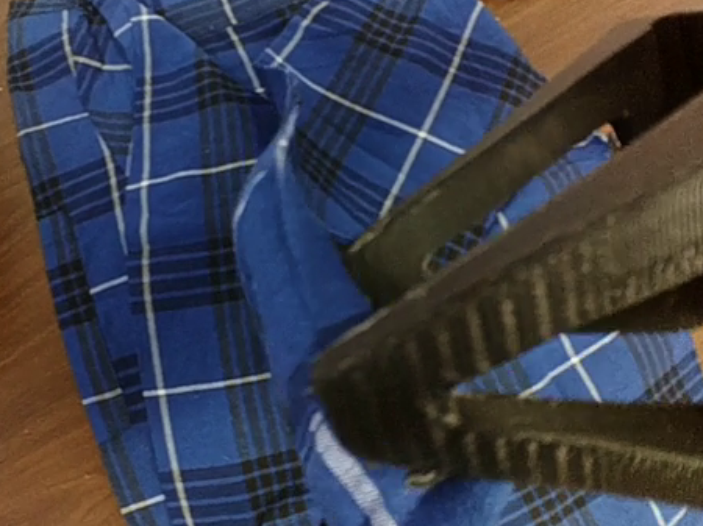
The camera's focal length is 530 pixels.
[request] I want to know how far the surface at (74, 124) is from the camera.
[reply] 12.5 inches
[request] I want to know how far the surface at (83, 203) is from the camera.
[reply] 11.8 inches
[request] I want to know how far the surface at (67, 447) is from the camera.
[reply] 10.7 inches
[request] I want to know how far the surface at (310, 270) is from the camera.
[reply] 3.9 inches
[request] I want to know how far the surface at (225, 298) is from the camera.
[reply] 11.3 inches
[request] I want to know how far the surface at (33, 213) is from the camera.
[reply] 12.2 inches
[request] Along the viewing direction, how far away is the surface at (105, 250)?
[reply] 11.6 inches
